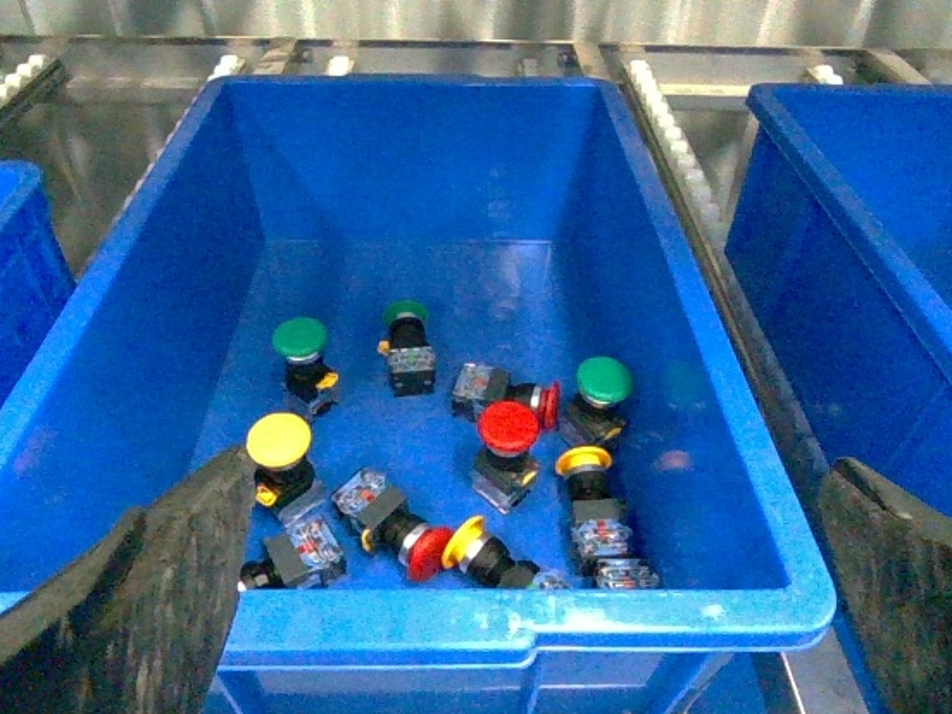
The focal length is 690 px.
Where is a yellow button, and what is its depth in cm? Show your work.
Location: (278, 440)
Edges: (247, 440), (311, 440)
Size in pixels = 311 − 247 = 64 px
Physical size ≈ 3.9 cm
Depth = focal length × physical size ÷ size in pixels = 690 × 3.9 ÷ 64 = 42.0 cm
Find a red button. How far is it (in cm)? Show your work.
Location: (507, 423)
Edges: (483, 440), (533, 416)
Size in pixels = √((533 − 483)² + (440 − 416)²) = 55 px
Physical size ≈ 3.8 cm
Depth = focal length × physical size ÷ size in pixels = 690 × 3.8 ÷ 55 = 47.7 cm
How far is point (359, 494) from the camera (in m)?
0.43
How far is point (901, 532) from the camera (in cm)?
8.4
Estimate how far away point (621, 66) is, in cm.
96.9
